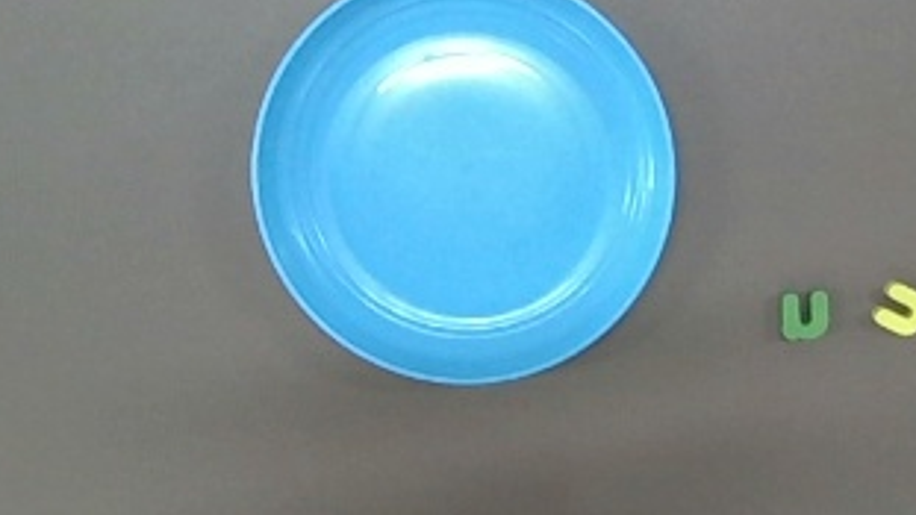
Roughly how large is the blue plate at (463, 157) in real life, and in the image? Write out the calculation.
Actual size ~ 19.6 cm
Opposite edges: (314, 24), (612, 321)
Apparent size = sqrt((612 - 314)**2 + (321 - 24)**2) = 421 px
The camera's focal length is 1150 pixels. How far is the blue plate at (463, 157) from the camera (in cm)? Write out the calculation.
Distance = focal length * actual size / apparent size = 1150 * 19.6 / 421 = 53.5 cm
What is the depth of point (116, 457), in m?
0.571
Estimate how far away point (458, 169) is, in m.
0.552
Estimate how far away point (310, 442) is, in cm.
57.3
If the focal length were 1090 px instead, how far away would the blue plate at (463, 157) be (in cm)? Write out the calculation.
Distance = focal length * actual size / apparent size = 1090 * 19.6 / 421 = 50.7 cm
